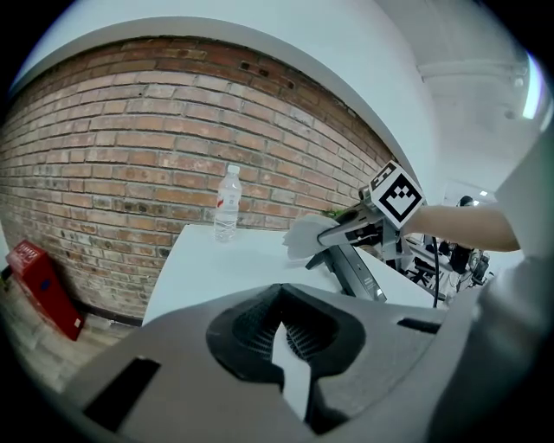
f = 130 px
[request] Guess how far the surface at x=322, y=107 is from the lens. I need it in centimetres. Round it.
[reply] 47 centimetres
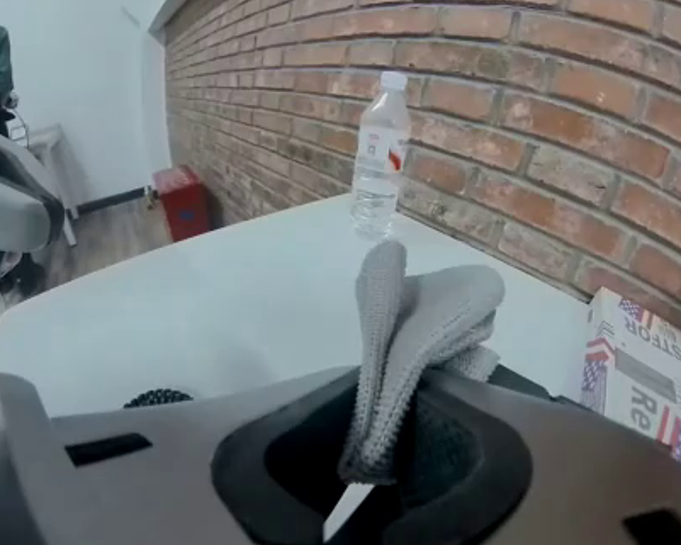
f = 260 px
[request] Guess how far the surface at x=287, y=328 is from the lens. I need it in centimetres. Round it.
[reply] 24 centimetres
